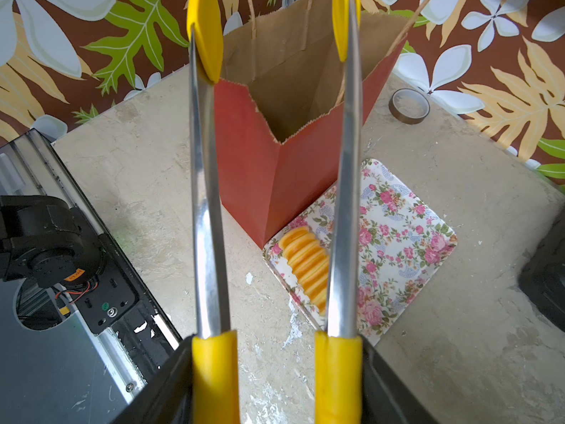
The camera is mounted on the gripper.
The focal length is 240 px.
1. Determine the additional camera distance of the floral tray seen at (406, 235) over the spot at (93, 410). (Unit: millimetres) No need to be exact.
139 mm
2. Calculate the distance from the floral tray seen at (406, 235) to the spot at (385, 109). (Unit: millimetres) No need to be exact.
286 mm
3. Tell me the distance from the camera to the spot at (0, 16). (Unit: millimetres) No need to be exact.
336 mm
4. Does the spot at (286, 330) or the spot at (30, 165) sit farther from the camera?
the spot at (30, 165)
5. Depth to the spot at (121, 105), please. (Unit: millimetres) No need to be exact.
498 mm
